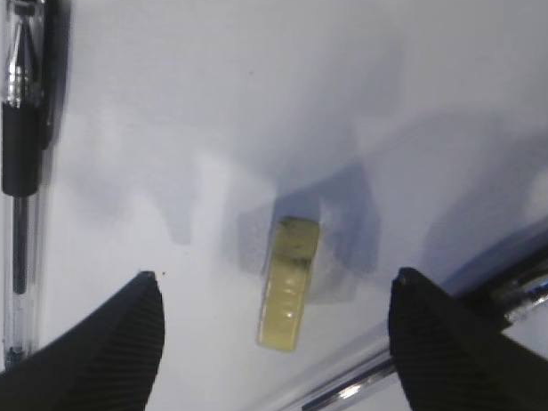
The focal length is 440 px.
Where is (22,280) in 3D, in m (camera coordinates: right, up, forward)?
(-0.092, -0.027, 0.163)

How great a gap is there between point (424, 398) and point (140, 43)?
4.52 inches

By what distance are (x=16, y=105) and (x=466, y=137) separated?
0.126 meters

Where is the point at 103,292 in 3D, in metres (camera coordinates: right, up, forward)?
(-0.063, -0.032, 0.164)

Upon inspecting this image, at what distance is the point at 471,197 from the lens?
0.118m

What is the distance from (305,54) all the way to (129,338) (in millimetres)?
80

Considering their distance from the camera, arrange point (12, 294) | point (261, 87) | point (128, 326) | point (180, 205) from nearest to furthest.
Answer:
1. point (128, 326)
2. point (261, 87)
3. point (180, 205)
4. point (12, 294)

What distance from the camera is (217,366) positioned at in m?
0.167

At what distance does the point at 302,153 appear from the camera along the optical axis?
0.407ft

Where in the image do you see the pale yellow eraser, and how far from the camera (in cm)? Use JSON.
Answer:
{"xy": [289, 282], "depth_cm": 11.7}

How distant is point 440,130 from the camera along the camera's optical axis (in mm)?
113

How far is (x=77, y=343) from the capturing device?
0.083 meters

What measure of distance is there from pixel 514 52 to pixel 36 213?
15.3 cm

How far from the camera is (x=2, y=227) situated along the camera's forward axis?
0.527 ft

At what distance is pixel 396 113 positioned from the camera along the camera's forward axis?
0.372ft

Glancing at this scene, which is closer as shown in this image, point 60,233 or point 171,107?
point 171,107

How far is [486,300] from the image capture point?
0.125 m

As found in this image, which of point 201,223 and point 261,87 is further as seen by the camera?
point 201,223
